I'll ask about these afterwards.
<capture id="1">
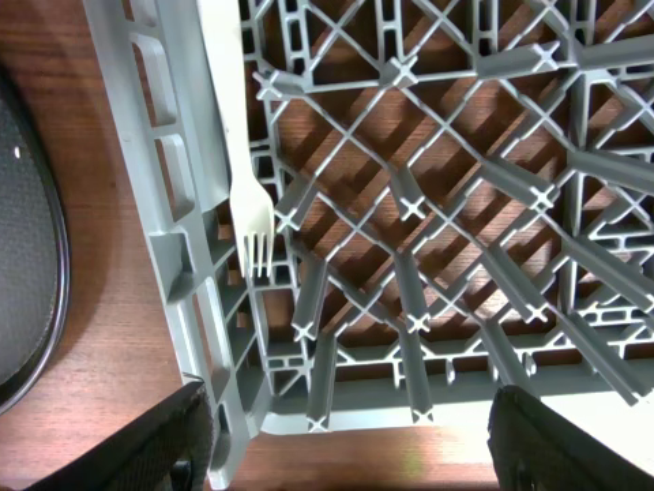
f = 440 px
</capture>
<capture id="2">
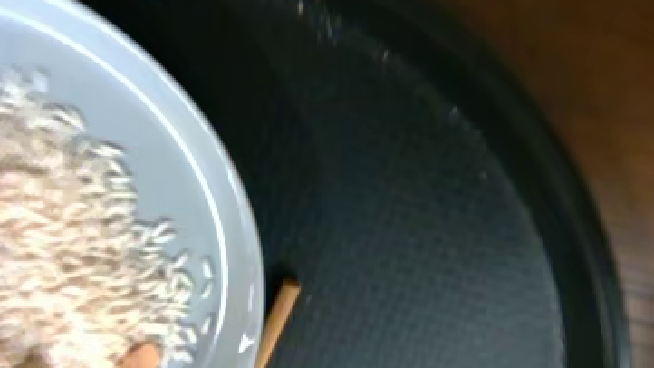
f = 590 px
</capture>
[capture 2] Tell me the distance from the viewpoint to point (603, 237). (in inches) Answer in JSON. {"result_in": 7.9}
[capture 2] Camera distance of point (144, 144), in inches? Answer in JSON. {"result_in": 7.3}
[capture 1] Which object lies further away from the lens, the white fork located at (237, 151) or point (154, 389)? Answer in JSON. {"result": "point (154, 389)"}
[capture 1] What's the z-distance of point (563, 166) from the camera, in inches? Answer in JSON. {"result_in": 10.2}
